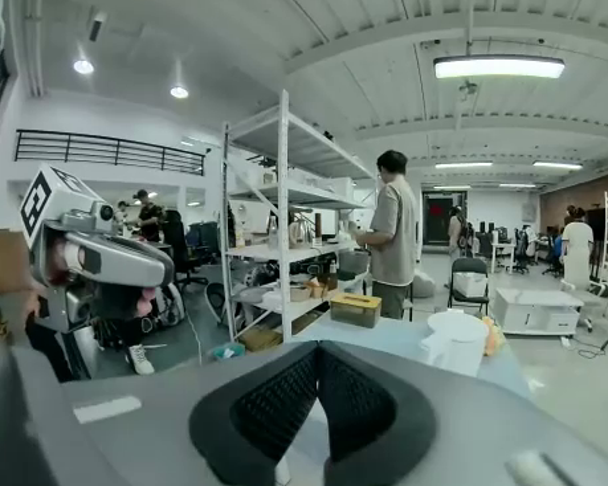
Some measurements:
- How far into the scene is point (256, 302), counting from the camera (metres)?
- 1.36 meters
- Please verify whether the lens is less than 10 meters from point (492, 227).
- Yes
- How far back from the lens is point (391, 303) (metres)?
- 1.30 meters
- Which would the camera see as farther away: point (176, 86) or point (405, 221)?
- Point (176, 86)
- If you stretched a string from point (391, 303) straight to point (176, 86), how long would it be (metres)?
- 6.88 meters
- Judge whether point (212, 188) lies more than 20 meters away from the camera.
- No
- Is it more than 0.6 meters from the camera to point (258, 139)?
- Yes
